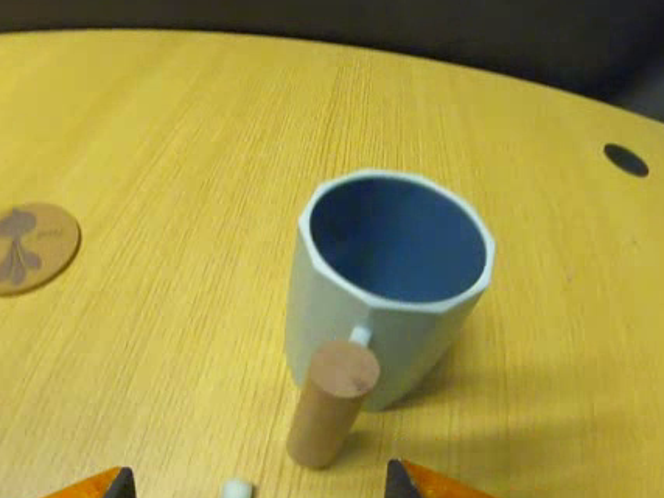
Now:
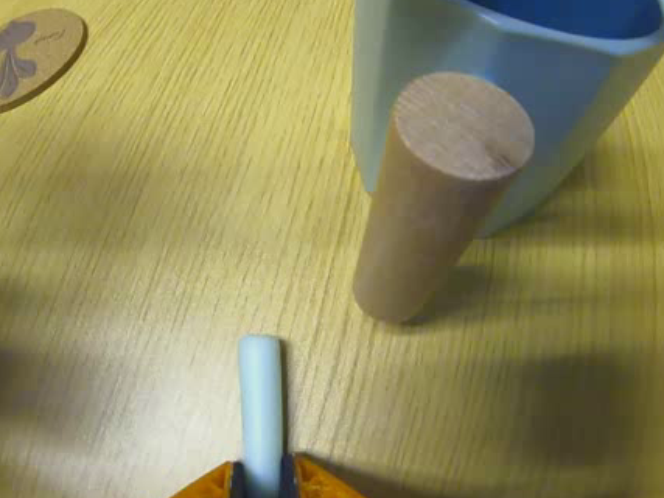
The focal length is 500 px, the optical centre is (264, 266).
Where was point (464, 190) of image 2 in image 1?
[342, 400]
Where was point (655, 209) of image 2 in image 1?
[510, 378]
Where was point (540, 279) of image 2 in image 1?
[416, 438]
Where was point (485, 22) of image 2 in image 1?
[362, 301]
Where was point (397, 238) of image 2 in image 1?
[311, 425]
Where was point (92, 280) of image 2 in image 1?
[95, 439]
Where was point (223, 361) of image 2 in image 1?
[196, 497]
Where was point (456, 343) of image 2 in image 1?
[355, 482]
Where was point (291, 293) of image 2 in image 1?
[243, 449]
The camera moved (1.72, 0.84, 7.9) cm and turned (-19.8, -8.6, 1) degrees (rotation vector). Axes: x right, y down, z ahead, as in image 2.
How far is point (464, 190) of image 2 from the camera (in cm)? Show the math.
Same point in image 1: (342, 400)
Lens distortion: too large to triangulate
Depth ≈ 6.5 cm
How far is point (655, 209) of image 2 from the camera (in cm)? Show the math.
Same point in image 1: (510, 378)
Lens distortion: too large to triangulate
Depth ≈ 15.7 cm
